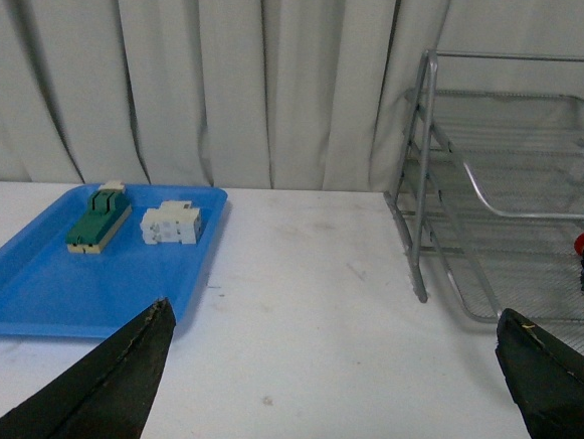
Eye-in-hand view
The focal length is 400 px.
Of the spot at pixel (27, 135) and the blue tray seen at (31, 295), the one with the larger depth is the spot at pixel (27, 135).
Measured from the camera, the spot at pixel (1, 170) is 74cm away.
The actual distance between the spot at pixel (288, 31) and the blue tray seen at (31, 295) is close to 49cm.
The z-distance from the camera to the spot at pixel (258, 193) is 73cm.
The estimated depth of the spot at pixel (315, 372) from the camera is 40cm.
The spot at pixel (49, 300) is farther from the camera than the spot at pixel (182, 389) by 10cm.
